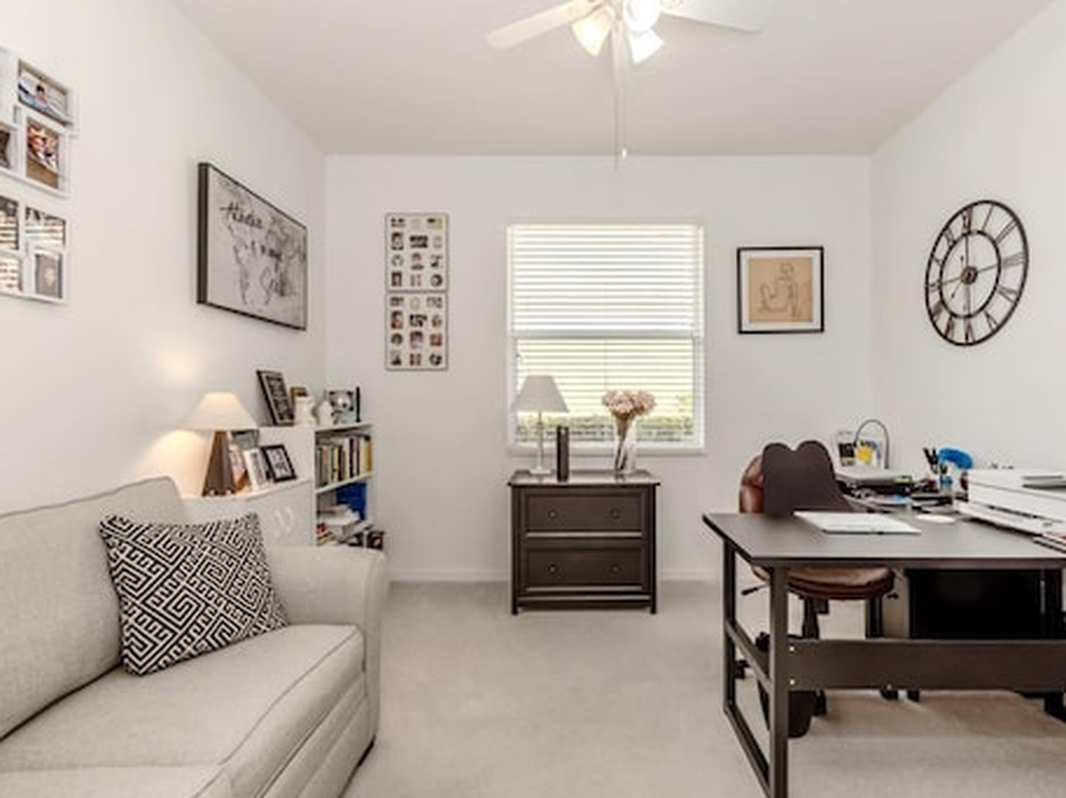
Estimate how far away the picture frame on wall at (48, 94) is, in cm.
205.9
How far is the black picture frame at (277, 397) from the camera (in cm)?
355.3
